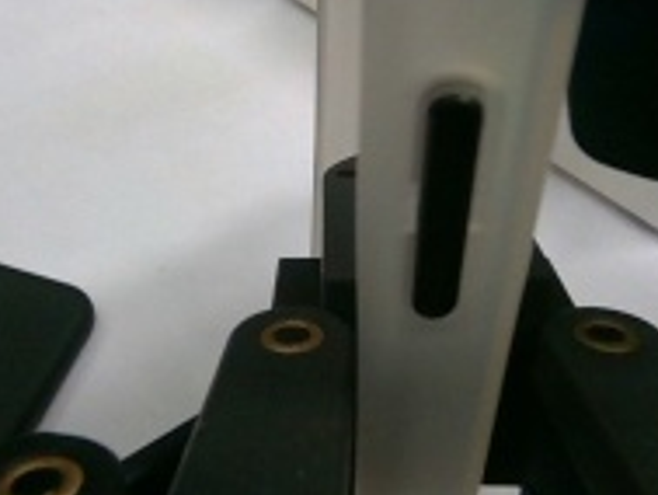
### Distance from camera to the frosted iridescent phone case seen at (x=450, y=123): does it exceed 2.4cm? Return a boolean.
True

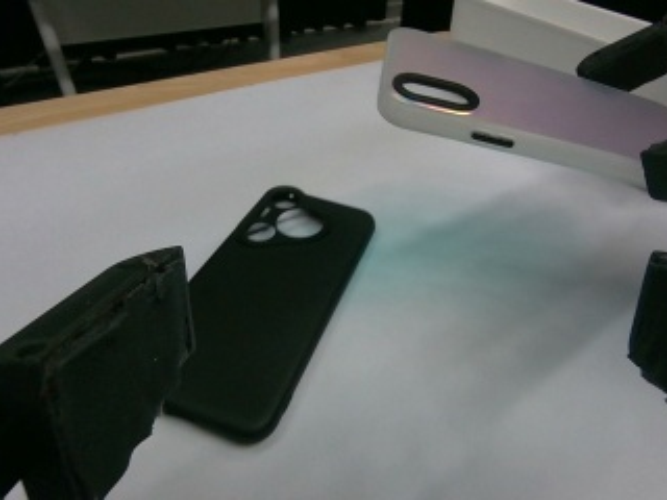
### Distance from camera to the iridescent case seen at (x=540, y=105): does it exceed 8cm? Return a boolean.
True

